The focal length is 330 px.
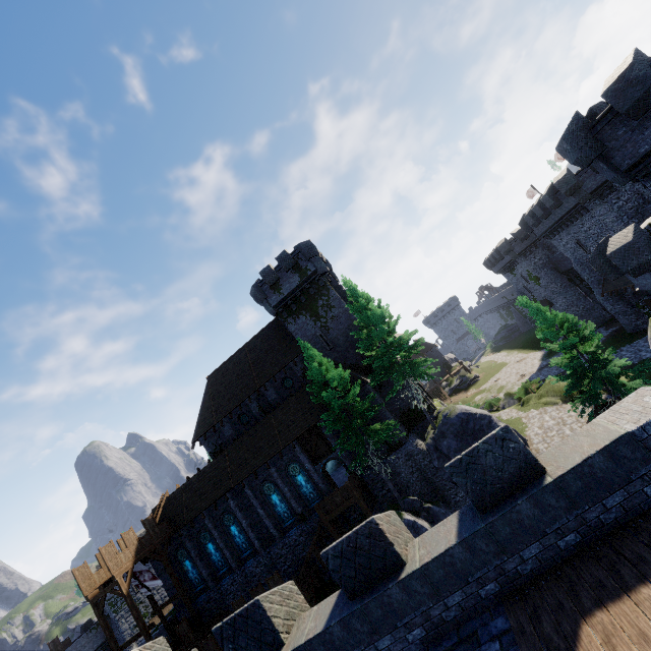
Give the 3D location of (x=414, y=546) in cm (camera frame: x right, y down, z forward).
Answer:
(173, 429, 631)

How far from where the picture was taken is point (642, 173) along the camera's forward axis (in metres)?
14.7

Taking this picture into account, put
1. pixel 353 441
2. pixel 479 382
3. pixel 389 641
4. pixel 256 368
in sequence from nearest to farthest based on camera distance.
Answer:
pixel 389 641 < pixel 353 441 < pixel 256 368 < pixel 479 382

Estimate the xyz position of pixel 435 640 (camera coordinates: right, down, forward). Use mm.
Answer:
(1866, 5323, 5504)

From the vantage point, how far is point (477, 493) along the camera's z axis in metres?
5.74

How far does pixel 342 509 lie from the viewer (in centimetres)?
2373

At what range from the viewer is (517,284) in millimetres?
55500

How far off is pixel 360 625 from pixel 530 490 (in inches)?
151

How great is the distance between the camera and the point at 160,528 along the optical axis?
94.2ft

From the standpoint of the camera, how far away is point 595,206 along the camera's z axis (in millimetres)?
29594

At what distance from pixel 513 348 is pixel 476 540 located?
71297 mm

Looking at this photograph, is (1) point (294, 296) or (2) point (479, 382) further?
(2) point (479, 382)

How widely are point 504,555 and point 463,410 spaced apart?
1955 cm

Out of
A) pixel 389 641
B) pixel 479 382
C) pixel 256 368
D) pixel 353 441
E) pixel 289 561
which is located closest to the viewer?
pixel 389 641

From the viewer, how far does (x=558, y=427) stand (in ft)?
81.4

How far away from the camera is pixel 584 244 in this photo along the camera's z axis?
34219mm

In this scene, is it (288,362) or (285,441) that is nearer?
(285,441)

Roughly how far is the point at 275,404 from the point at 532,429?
22.5 metres

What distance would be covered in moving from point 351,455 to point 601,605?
24044mm

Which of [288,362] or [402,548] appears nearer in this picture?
[402,548]

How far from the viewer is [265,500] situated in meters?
28.6

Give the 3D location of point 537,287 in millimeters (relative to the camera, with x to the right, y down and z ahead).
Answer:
(32578, -5859, 50000)

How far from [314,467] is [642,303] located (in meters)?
36.8
